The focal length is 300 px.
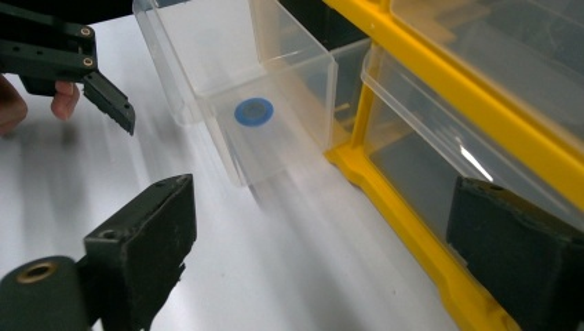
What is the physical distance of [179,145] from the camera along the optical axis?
0.249 m

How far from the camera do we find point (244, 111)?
14.7 cm

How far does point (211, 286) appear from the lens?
18.4 centimetres

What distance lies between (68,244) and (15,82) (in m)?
0.201

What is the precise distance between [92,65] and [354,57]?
0.163m

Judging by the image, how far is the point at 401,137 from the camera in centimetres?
16.5

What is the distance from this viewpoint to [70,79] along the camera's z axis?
0.188 meters

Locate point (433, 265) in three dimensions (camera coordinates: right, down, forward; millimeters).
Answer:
(80, 57, 169)

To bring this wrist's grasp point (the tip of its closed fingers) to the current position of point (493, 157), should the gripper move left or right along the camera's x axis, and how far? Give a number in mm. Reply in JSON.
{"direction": "right", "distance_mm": 68}

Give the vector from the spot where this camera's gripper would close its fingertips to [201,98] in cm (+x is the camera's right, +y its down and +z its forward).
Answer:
(-4.8, -3.5, 1.7)

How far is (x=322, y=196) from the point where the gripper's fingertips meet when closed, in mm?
109

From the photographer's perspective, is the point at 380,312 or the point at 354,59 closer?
the point at 354,59

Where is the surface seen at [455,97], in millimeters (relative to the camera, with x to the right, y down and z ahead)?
(62, -26, 113)

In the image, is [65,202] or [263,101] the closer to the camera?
[263,101]

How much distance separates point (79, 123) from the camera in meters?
0.267

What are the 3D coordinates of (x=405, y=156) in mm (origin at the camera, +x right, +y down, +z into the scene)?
(64, -5, 168)

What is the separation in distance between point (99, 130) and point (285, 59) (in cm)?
17.5

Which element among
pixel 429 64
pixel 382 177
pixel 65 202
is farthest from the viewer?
pixel 65 202

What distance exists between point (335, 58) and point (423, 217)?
103mm

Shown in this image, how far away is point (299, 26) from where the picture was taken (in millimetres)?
170

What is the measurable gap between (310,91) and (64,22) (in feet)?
0.538

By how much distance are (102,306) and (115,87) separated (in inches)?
6.86

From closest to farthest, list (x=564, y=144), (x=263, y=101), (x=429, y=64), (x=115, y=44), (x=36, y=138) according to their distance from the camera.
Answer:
(x=564, y=144) → (x=429, y=64) → (x=263, y=101) → (x=36, y=138) → (x=115, y=44)

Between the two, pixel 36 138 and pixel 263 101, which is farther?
pixel 36 138

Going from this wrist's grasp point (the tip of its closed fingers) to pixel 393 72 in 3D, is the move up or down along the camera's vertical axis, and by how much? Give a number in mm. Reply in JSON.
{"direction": "up", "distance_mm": 51}

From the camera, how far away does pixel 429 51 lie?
119mm

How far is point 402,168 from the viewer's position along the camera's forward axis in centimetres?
17.4
